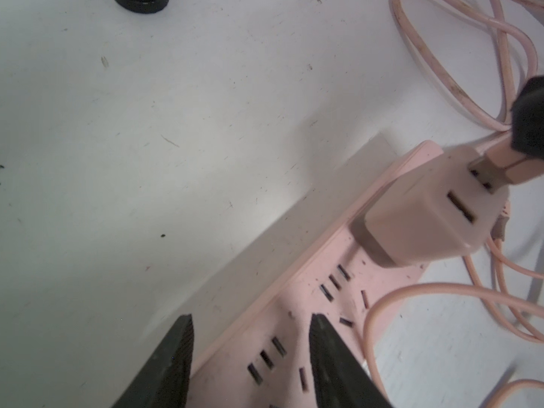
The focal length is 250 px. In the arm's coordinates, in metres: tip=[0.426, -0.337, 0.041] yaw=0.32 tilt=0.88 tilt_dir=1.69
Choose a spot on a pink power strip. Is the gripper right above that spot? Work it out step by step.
Pink power strip: at (252, 372)
Where the gripper would land: (251, 326)
Offset right in the image ≈ 0.001 m
Offset up in the image ≈ -0.014 m
Image right, in the arm's axes = (cos(yaw), sin(yaw)) = (cos(0.32), sin(0.32)) = (0.949, 0.315)
Image up, in the arm's axes = (-sin(yaw), cos(yaw)) = (-0.315, 0.949)
Move = offset right * image right + offset up * image up = 0.001 * (0.949, 0.315) + (-0.014) * (-0.315, 0.949) = (0.005, -0.013) m
Goal = tip + move = (0.426, -0.337) + (0.005, -0.013) = (0.431, -0.350) m
Length of the move = sqrt(0.005^2 + (-0.013)^2) = 0.014 m
Lined up (within 0.02 m)? 0.014 < 0.02, so yes
